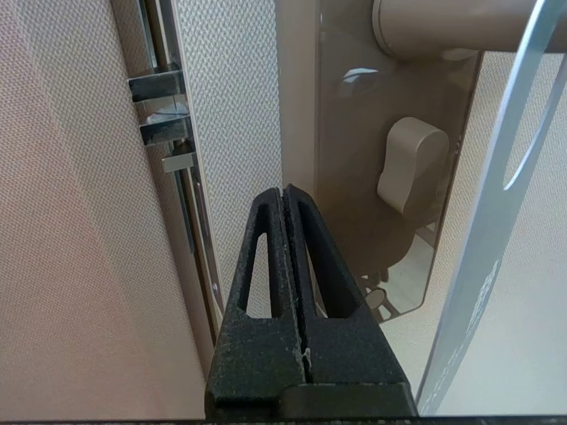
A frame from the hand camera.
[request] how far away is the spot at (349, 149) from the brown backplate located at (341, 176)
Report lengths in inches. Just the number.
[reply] 0.4
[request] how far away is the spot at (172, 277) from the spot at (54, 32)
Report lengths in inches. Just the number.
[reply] 5.0
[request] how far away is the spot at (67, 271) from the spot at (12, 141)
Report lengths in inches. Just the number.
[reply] 2.9
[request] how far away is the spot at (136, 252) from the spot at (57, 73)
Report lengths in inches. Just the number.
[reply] 3.6
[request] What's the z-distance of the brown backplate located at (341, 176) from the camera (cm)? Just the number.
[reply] 14.5
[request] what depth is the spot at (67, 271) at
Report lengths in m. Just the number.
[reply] 0.192
